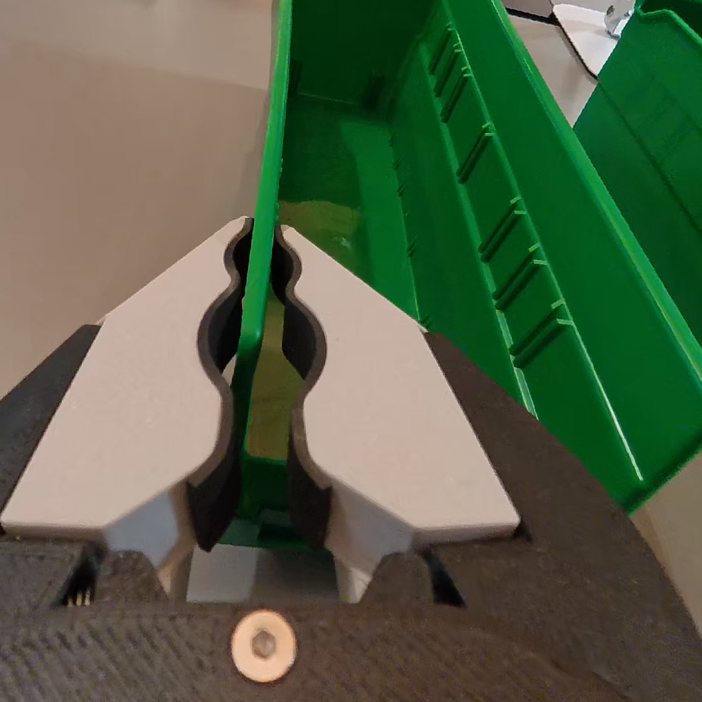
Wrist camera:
Along the camera's viewing axis, the point at x=413, y=542 is 69 mm out.
Between the point at x=328, y=545 and the point at x=413, y=542, the distance is 16 mm.
In this image, the point at x=674, y=237 is behind the point at x=612, y=220 by roughly 120 mm.
